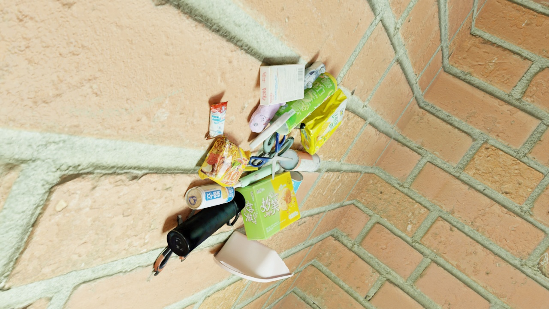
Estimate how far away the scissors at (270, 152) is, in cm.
114.0
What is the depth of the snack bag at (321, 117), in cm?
121.7
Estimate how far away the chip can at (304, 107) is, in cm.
104.8
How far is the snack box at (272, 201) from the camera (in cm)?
118.1
